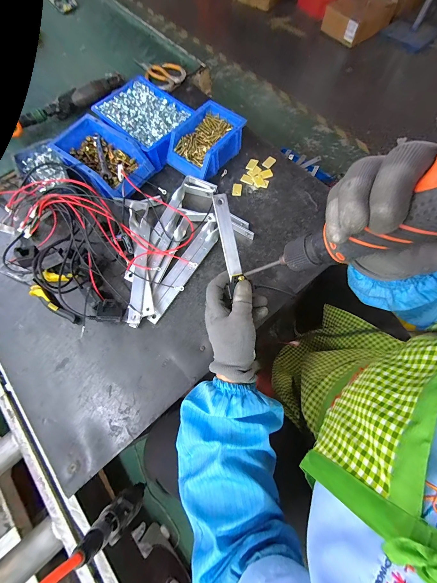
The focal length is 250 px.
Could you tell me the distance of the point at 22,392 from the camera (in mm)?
399

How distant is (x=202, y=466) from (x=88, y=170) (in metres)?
0.53

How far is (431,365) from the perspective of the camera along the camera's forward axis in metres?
0.22

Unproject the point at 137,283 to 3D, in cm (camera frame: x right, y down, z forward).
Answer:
(-14.6, -1.4, 44.4)

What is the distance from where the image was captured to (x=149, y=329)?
0.43 m

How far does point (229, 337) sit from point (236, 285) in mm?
75

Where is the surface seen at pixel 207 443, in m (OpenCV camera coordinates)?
(-0.013, 0.176, 0.283)

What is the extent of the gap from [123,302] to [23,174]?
1.192ft

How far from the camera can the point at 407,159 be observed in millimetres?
147

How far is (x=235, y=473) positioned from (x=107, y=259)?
1.344 ft

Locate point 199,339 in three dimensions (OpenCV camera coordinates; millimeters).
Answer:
(-33, 83, 427)

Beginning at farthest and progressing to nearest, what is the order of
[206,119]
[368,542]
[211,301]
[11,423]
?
1. [206,119]
2. [11,423]
3. [211,301]
4. [368,542]

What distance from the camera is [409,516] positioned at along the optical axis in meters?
0.16

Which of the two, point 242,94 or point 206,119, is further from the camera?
point 242,94

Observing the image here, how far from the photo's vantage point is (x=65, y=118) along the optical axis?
0.61 metres

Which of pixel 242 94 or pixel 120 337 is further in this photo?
pixel 242 94

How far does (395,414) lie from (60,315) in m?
0.49

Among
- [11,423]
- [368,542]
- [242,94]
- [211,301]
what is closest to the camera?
[368,542]

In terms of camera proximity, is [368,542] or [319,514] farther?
[319,514]

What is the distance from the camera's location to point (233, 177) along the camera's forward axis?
1.796 ft

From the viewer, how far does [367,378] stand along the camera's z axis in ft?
0.89

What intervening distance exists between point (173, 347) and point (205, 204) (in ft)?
1.01

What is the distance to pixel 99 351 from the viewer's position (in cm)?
42.7
